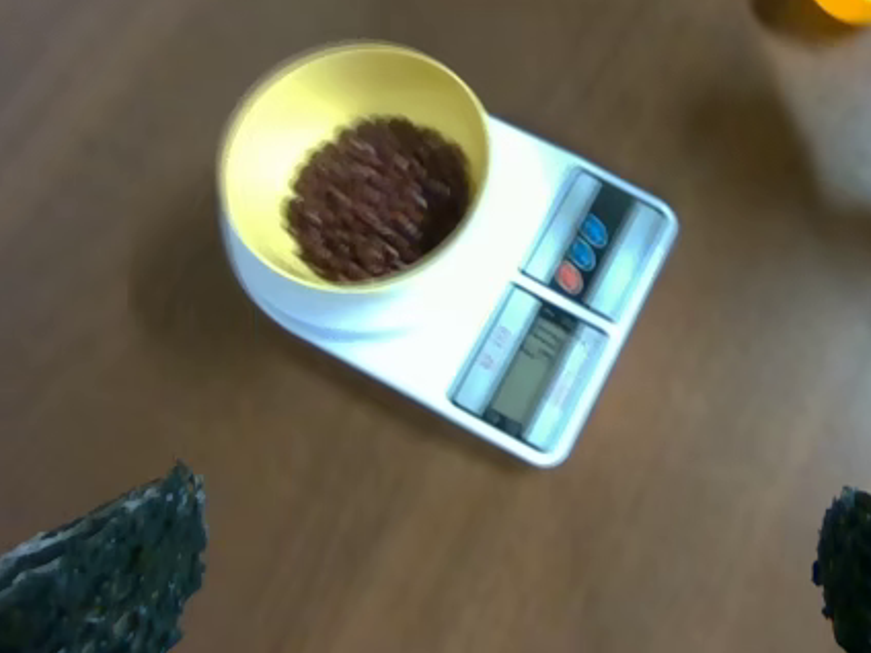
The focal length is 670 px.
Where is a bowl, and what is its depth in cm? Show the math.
Pixel: (350, 81)
Edge pixels: (220, 167), (487, 167)
Size in pixels = 487 - 220 = 267 px
Physical size ≈ 11.8 cm
Depth = focal length × physical size / size in pixels = 670 × 11.8 / 267 = 29.6 cm
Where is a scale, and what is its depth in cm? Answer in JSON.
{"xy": [491, 339], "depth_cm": 33.0}
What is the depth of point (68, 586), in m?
0.068
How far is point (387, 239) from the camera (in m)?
0.317
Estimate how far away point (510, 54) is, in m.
0.409
